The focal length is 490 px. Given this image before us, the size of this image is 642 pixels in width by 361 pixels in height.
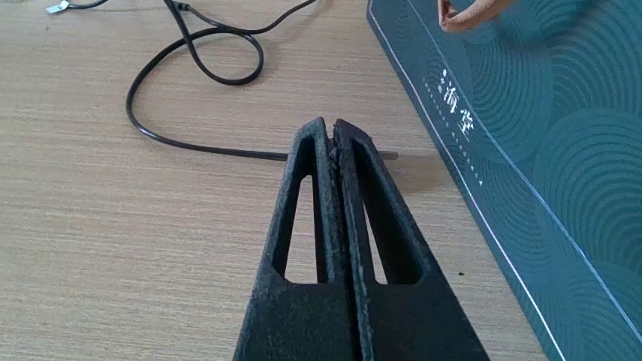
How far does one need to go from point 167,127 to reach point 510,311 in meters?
0.231

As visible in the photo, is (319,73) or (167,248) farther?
(319,73)

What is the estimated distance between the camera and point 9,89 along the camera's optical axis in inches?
13.03

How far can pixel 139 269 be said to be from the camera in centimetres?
25.0

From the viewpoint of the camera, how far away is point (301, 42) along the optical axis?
38.1cm

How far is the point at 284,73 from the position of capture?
0.356 metres

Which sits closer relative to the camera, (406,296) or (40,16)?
(406,296)

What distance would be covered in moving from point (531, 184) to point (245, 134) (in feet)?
0.569

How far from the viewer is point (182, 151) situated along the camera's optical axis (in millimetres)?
302

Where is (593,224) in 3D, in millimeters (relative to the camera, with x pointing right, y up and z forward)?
(105, -17, 193)

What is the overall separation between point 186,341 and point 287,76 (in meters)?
0.203

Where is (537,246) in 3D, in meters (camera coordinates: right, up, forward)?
(0.099, -0.030, 0.231)

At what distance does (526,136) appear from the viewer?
0.224 meters

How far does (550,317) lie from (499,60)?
12.1cm

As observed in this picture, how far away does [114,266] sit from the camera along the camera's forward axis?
0.820 feet

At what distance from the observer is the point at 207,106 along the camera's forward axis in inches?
13.01

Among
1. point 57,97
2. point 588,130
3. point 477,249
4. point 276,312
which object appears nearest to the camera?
point 276,312
